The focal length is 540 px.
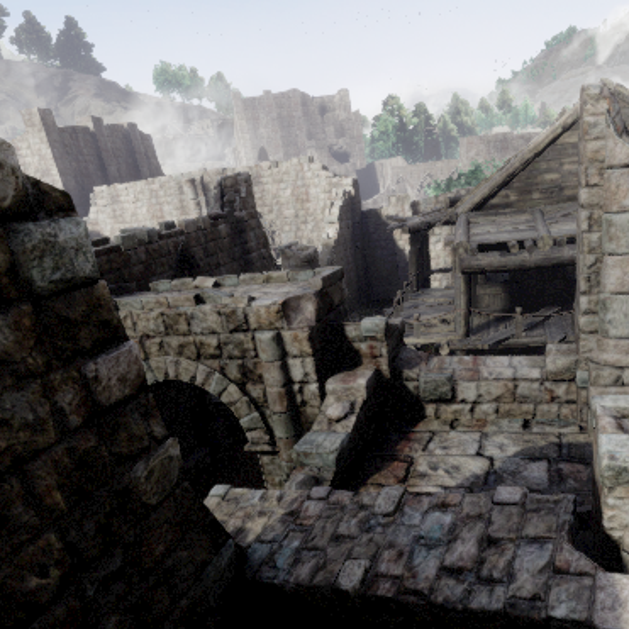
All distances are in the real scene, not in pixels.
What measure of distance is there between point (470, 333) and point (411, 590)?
1190 centimetres

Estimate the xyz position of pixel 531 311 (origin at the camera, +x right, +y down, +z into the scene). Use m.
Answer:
(6.90, -0.09, 16.62)

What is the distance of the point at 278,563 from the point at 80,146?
42.8 metres

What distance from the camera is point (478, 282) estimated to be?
55.8 feet

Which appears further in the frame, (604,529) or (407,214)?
(407,214)

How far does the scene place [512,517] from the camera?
15.3 ft

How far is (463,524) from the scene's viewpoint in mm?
4849

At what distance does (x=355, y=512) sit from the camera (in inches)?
224

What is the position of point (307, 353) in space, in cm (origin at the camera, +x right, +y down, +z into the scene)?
(-8, 74, 975)

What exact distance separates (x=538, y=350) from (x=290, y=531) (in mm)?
13231

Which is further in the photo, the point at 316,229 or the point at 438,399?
the point at 316,229

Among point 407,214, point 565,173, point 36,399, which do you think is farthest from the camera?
point 407,214

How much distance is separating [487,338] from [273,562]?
10842 mm

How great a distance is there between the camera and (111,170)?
4496 cm

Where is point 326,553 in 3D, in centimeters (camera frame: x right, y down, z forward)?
(13, 247, 534)

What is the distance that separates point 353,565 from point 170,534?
67.4 inches

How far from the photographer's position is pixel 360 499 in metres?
5.85

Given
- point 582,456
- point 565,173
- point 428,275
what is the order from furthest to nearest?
point 428,275 > point 565,173 > point 582,456

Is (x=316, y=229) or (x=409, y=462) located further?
(x=316, y=229)

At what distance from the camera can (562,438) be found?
28.6ft

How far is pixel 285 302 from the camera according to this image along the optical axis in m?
9.72

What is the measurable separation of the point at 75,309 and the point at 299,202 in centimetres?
3172

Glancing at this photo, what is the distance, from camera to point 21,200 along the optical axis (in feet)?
12.4
